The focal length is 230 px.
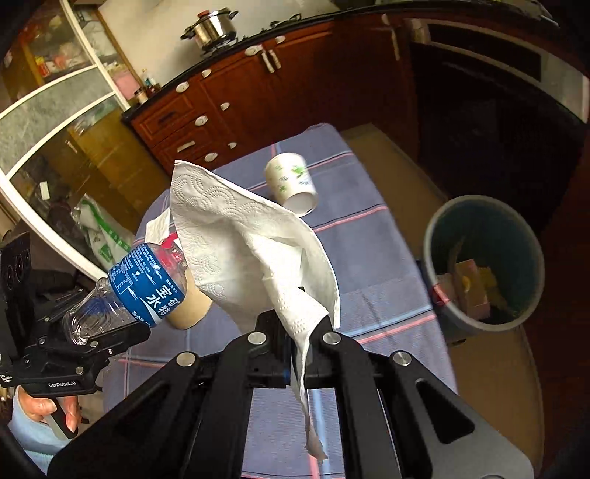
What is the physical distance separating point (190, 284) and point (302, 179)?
0.219 meters

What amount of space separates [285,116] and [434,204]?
85.9cm

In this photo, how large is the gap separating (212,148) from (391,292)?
1.231 metres

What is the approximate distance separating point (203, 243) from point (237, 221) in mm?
28

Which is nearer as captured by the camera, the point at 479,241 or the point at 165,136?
the point at 479,241

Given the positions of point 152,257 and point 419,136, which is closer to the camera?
point 152,257

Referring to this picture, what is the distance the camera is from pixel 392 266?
244 mm

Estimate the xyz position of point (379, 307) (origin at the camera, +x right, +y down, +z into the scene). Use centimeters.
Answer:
(9.4, 7.5, 22.3)

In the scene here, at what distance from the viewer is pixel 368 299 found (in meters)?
0.233

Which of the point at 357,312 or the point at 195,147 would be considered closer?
the point at 357,312

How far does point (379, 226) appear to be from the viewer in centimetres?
28.3

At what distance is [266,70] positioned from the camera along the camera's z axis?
886 mm

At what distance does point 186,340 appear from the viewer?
0.279 m

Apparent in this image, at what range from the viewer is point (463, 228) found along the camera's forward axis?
34.3 centimetres

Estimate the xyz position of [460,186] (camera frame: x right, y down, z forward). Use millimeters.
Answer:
(562, -171, 593)

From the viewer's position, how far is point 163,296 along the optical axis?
0.150m

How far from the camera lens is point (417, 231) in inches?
29.75

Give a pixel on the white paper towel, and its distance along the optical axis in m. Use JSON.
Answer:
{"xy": [236, 236], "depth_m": 0.119}
